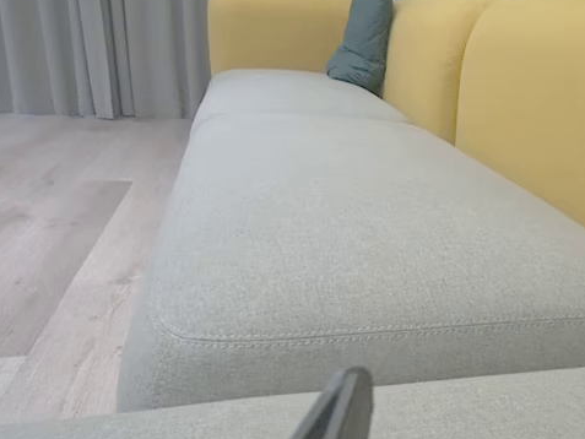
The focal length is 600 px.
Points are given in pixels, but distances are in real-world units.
The vector from the spot at pixel x=279, y=310 to the spot at pixel x=347, y=399 has a length of 44.0 cm.
The spot at pixel x=168, y=267 appears at a camera distance of 64.0 cm.
From the viewpoint of this photo, the spot at pixel x=347, y=399 is 9.3 cm away.
From the viewpoint of this photo, the spot at pixel x=305, y=293 is 54.7 cm away.
Of the spot at pixel x=175, y=93 and the spot at pixel x=279, y=310, the more remote from the camera is the spot at pixel x=175, y=93.
